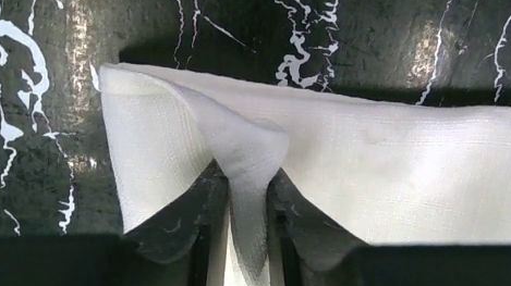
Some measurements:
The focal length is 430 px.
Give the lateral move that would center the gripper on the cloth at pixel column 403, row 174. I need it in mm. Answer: right by 61
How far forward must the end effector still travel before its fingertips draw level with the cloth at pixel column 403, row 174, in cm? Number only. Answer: 1.0
